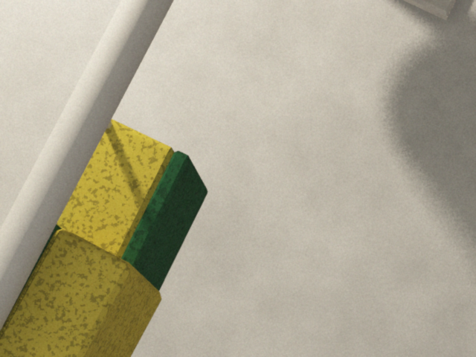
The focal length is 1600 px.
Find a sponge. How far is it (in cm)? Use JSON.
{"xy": [136, 201], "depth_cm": 59.1}
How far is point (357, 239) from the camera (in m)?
0.86
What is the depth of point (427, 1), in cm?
86.6
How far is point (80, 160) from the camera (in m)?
0.55
